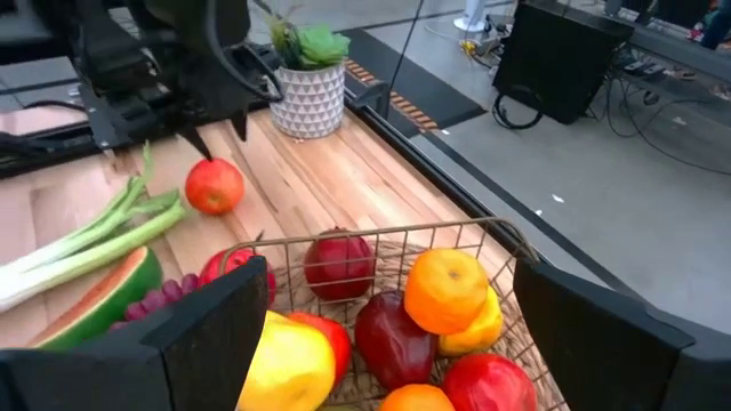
1. How far is point (448, 148) from where the picture was taken? Answer in m.
Its depth is about 2.0 meters.
2. Find the real distance, not the image one, between point (448, 148) and point (361, 49). Answer in m.
Approximately 1.3 meters.
3. What's the distance to point (409, 104) from the camera position? Answer in m.
The camera is 2.3 meters from point (409, 104).
4. Where along the depth axis is point (684, 136), counting from the camera? Answer in m.
2.3 meters.
5. Is point (698, 314) more in the foreground than point (211, 292)?
no
6. Which of point (91, 97) and point (361, 49) is the camera farther from?
Farther: point (361, 49)
